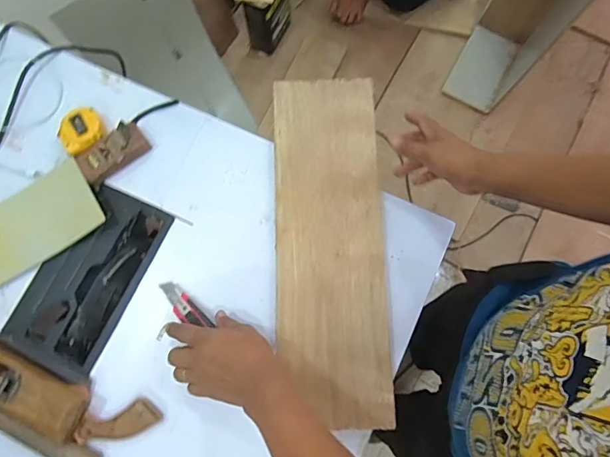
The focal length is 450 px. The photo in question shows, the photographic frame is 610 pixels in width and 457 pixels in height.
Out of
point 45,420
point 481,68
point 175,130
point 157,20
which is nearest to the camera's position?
point 45,420

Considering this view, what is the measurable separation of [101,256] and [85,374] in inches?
6.46

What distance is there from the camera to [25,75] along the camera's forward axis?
0.695m

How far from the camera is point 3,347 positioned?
61.7 centimetres

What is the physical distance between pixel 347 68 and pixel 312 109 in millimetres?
1018

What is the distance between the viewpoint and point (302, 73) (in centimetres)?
154.3

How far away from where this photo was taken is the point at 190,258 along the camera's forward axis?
25.48 inches

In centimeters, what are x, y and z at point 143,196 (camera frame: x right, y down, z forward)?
(-24.1, -4.7, 67.2)

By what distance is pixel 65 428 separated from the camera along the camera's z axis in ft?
1.832

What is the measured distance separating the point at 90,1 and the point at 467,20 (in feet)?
4.001

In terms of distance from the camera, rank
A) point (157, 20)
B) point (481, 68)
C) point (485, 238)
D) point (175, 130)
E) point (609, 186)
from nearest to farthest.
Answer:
point (609, 186) → point (175, 130) → point (157, 20) → point (485, 238) → point (481, 68)

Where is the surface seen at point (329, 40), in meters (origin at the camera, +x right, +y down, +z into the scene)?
(0.080, -0.626, 1.500)

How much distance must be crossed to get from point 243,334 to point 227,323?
44 millimetres

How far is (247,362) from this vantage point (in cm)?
51.0

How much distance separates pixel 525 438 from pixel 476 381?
0.095 meters

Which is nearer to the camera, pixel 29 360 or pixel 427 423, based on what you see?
pixel 29 360

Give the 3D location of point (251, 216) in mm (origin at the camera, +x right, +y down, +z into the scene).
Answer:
(-79, -17, 664)

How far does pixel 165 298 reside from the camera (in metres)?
0.632

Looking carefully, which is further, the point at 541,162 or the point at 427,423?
the point at 427,423

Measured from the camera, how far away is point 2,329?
2.066 ft

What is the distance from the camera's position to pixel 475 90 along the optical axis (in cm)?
169.0

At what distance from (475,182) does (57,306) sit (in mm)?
599

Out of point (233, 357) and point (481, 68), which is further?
point (481, 68)
